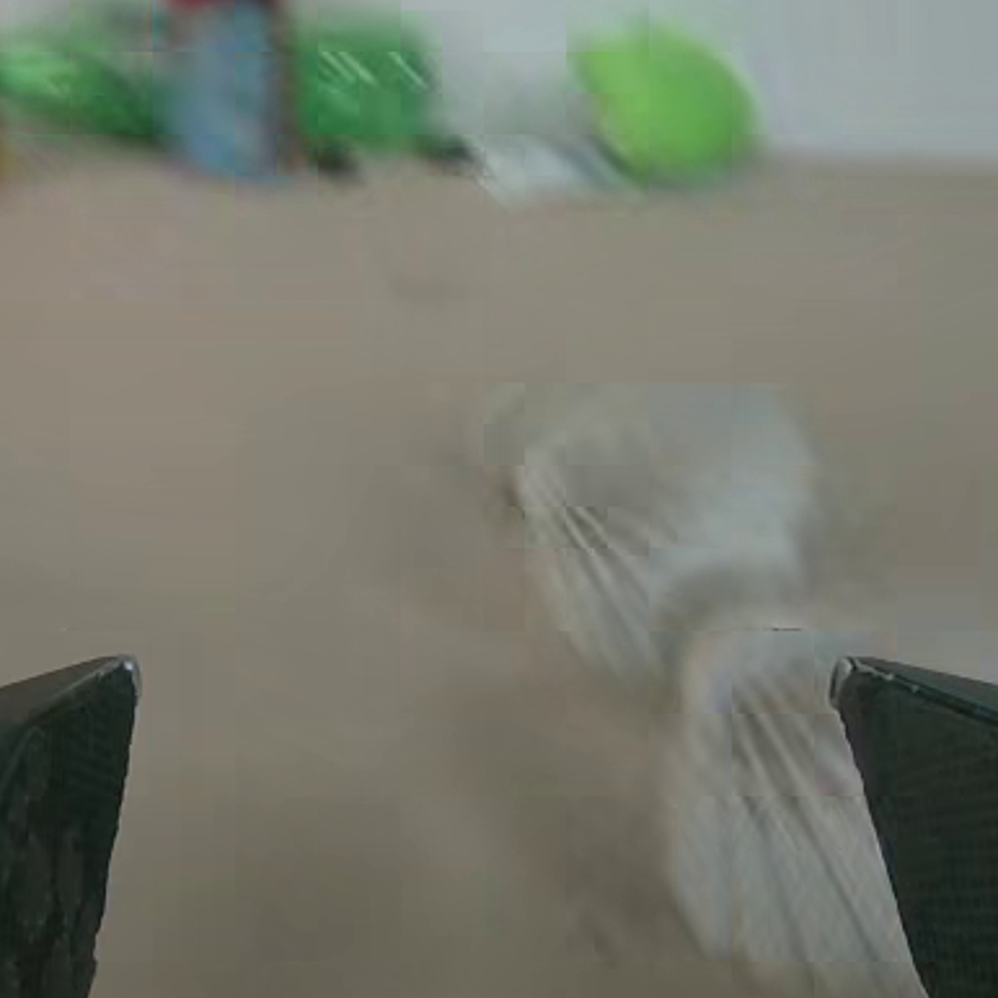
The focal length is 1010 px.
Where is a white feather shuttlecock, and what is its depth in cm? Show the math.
Pixel: (663, 497)
Opposite edges: (528, 535), (805, 535)
Size in pixels = 805 - 528 = 277 px
True size ≈ 5.8 cm
Depth = focal length · true size / size in pixels = 1010 · 5.8 / 277 = 21.1 cm
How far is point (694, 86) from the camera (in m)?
0.542
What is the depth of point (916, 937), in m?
0.089
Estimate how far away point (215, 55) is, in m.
0.460
